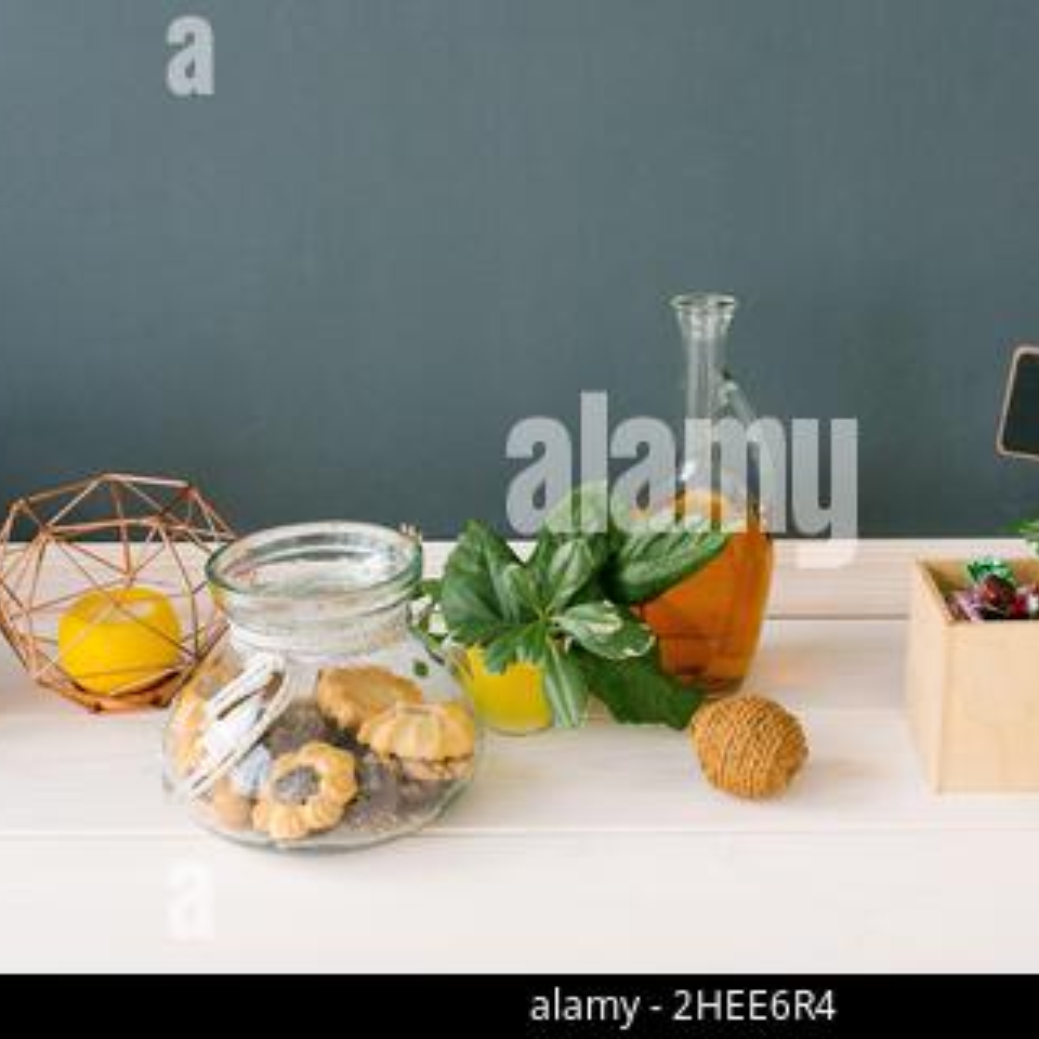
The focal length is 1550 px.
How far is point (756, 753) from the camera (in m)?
0.87
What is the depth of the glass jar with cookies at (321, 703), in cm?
82.9
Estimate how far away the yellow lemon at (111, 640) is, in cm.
97.8
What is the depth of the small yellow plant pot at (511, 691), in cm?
96.1
